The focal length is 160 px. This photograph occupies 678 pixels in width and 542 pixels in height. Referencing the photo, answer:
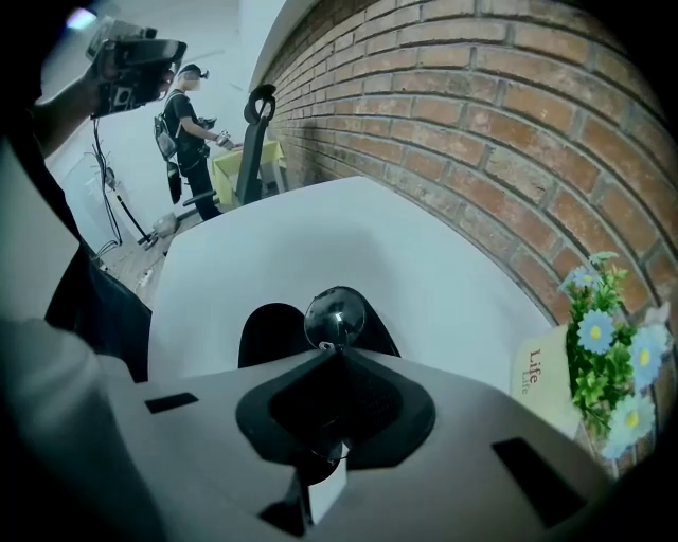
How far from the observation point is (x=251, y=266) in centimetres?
24.4

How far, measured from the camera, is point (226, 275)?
23.2 cm

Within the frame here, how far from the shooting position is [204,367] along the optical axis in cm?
14.5

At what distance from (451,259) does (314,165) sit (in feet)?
2.834

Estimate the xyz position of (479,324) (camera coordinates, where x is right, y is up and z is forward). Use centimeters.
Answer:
(19.4, -7.4, 17.6)

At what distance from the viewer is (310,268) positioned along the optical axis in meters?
0.242

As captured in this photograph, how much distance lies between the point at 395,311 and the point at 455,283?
0.116 m

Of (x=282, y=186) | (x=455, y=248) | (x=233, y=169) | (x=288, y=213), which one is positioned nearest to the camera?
(x=455, y=248)

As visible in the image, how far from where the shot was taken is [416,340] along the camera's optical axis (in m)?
0.172

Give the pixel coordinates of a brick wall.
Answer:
(507, 115)

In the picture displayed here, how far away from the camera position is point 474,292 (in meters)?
0.208

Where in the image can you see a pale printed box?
(546, 386)

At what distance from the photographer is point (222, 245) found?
278 mm

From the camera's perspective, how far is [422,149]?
280 millimetres

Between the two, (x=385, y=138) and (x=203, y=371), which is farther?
(x=385, y=138)

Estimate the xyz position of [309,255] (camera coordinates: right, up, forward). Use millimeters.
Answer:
(-50, 26, 258)

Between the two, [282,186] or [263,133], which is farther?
[282,186]

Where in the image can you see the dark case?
[267, 332]

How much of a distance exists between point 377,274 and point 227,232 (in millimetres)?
323

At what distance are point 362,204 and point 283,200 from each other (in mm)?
203
